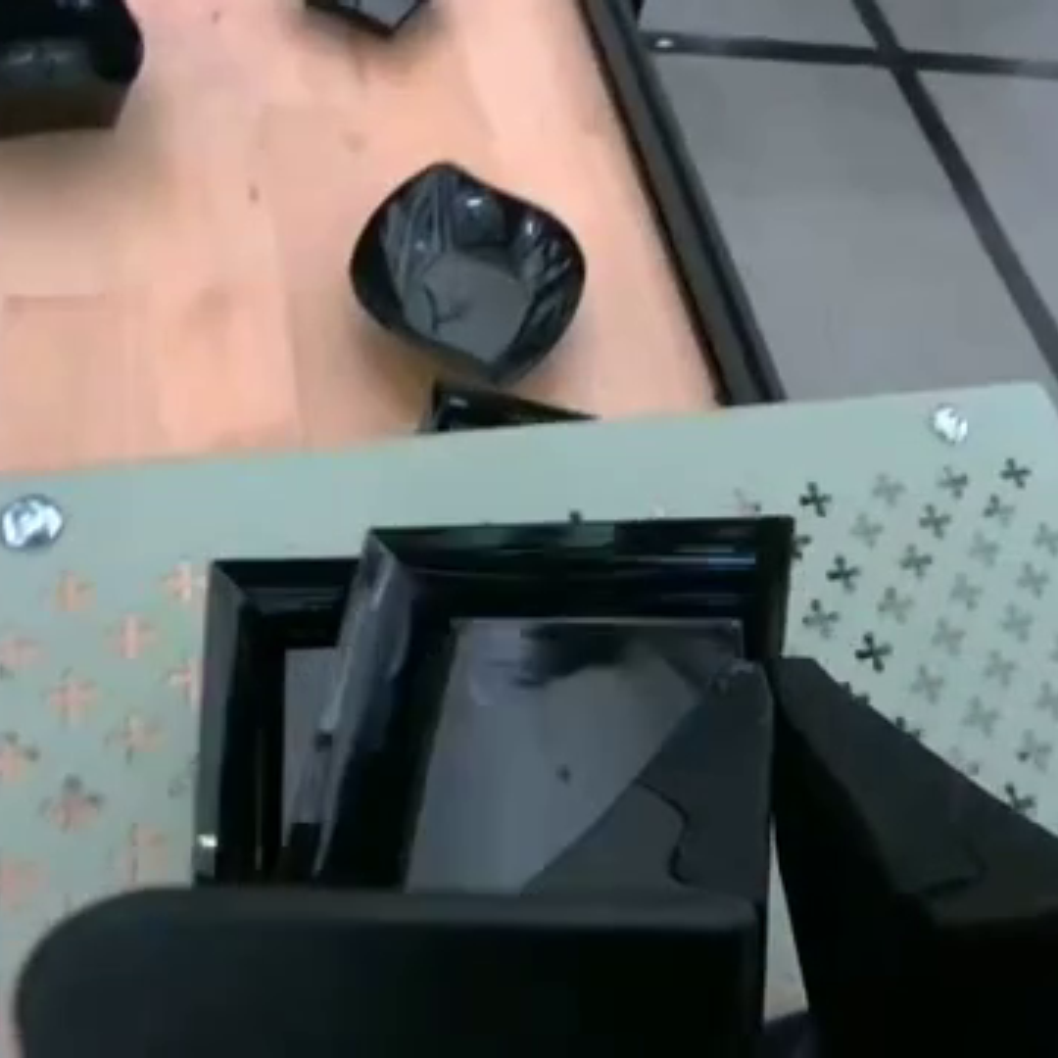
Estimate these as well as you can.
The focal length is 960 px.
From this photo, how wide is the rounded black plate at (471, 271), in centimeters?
In reality, the rounded black plate at (471, 271) is 8.3 cm wide.
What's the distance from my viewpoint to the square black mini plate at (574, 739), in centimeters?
The range from the camera to the square black mini plate at (574, 739) is 12.8 cm.
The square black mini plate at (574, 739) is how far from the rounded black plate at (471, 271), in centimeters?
In the real scene, the rounded black plate at (471, 271) and the square black mini plate at (574, 739) are separated by 27.3 cm, point to point.
